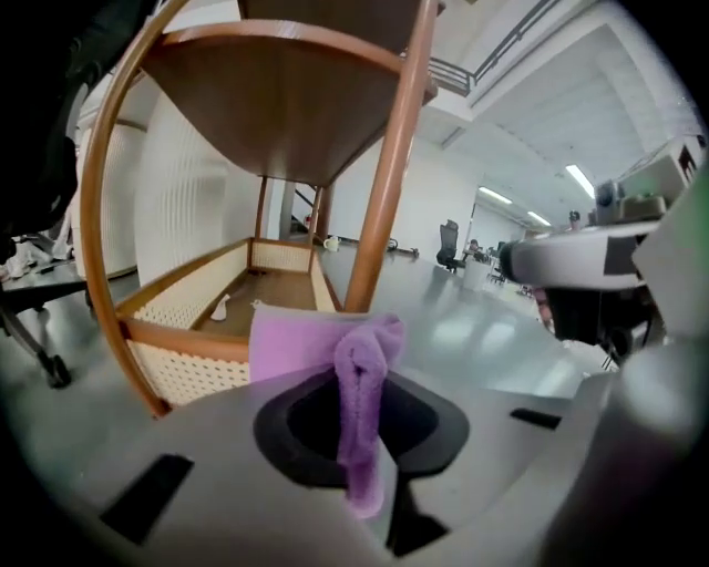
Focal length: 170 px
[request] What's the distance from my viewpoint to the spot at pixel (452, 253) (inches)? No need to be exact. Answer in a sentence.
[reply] The spot at pixel (452, 253) is at a depth of 102 in.
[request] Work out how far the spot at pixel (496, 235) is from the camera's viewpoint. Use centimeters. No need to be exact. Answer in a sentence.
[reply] The estimated depth of the spot at pixel (496, 235) from the camera is 485 cm.
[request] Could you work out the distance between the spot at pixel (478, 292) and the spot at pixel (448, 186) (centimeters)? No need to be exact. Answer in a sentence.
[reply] A straight line from the spot at pixel (478, 292) to the spot at pixel (448, 186) would be 271 cm long.
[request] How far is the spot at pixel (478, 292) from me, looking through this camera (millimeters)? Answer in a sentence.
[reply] The estimated depth of the spot at pixel (478, 292) from the camera is 1278 mm.
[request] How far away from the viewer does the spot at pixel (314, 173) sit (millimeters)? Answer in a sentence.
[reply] The spot at pixel (314, 173) is at a depth of 436 mm.
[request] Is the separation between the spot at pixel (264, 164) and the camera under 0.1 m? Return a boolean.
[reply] False
